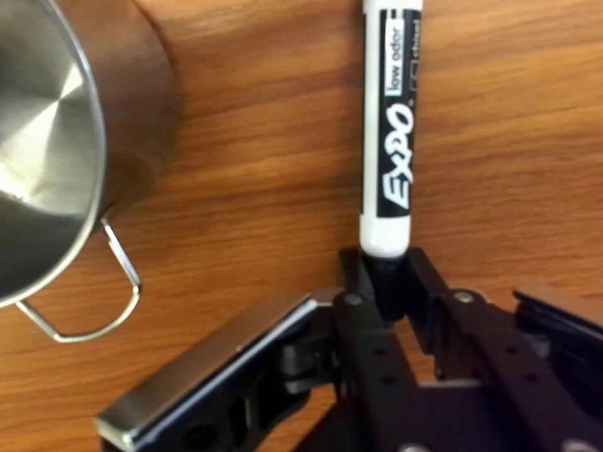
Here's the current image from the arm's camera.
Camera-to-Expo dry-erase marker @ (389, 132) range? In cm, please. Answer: 14.6 cm
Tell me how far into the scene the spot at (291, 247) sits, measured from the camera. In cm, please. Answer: 18.7 cm
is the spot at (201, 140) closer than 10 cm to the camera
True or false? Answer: false
